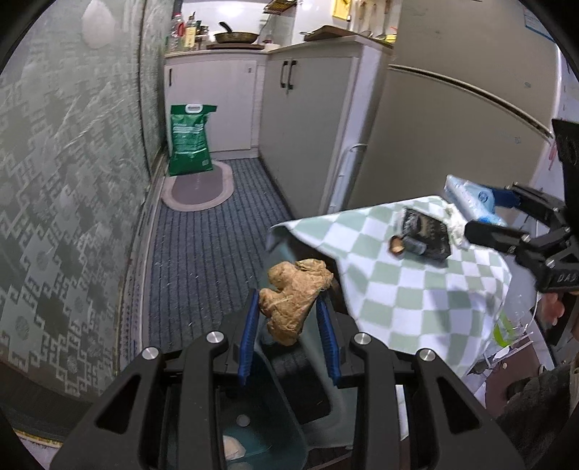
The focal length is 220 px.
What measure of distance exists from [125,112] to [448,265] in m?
0.862

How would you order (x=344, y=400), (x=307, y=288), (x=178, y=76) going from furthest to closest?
1. (x=178, y=76)
2. (x=344, y=400)
3. (x=307, y=288)

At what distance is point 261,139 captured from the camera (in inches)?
49.71

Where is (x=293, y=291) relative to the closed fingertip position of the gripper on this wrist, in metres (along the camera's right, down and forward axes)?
(0.003, -0.009, -0.024)

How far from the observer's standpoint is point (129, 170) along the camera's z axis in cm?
56.9

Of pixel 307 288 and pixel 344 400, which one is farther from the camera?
pixel 344 400

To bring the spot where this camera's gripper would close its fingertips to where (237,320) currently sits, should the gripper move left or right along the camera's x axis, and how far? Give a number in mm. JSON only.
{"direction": "left", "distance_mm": 22}

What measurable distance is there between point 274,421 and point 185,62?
1.545 m

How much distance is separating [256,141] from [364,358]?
1450 mm

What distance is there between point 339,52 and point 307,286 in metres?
0.634

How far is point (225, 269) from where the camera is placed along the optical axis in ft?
2.379

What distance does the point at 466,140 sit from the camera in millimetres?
257

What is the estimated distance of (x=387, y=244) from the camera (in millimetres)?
231

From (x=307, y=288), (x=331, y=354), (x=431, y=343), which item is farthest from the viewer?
(x=431, y=343)

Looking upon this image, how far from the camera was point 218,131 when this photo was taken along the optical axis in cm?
119.1

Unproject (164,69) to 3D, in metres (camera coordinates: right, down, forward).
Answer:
(-0.667, -0.926, 0.797)

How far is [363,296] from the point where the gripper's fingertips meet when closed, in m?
0.073

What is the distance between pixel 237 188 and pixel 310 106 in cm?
59.9

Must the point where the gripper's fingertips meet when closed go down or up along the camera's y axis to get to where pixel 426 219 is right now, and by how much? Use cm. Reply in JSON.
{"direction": "up", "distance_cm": 6.0}

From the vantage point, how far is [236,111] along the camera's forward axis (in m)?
1.142

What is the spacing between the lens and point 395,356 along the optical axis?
69mm

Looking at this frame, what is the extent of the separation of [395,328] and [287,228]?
0.438ft

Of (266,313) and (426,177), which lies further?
(426,177)

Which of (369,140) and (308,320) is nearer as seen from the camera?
(308,320)

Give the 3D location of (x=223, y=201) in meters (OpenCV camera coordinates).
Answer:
(-0.300, -0.181, 1.007)

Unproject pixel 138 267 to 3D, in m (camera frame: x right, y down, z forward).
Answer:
(-0.460, 0.087, 0.574)

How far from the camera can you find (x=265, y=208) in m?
1.005
